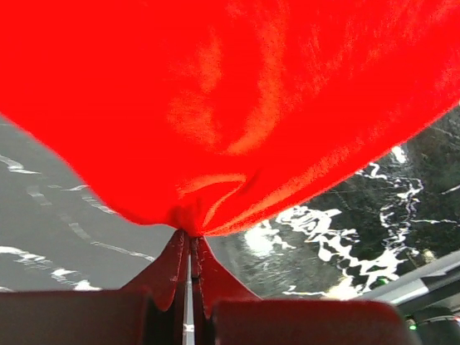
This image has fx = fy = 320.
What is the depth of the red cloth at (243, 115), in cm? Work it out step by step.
True span: about 17.0 cm
Edges: (6, 115), (438, 115)
Span in pixels = 438 - 6 = 432 px
Distance = focal length * true span / span in pixels = 320 * 17.0 / 432 = 12.6 cm
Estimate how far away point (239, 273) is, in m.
0.095
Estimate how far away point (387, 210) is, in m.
0.185
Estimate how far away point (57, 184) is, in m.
0.137
